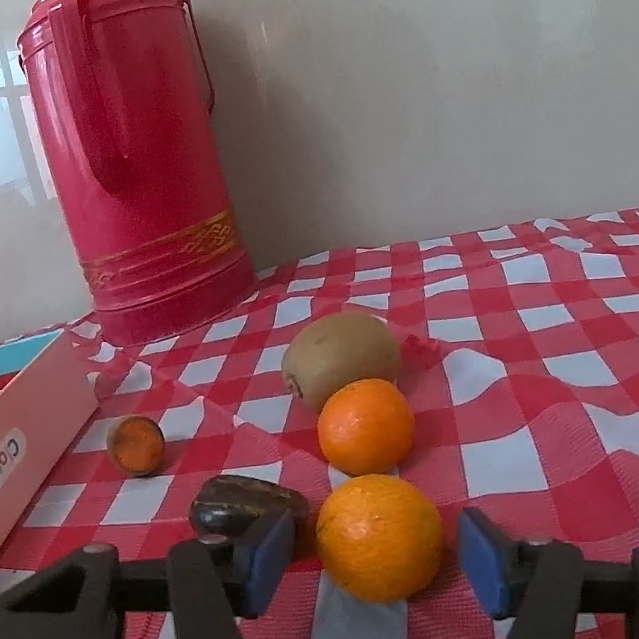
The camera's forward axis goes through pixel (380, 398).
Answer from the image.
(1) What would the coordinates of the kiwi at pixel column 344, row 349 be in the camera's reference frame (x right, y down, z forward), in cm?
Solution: (-1.4, -2.0, 23.6)
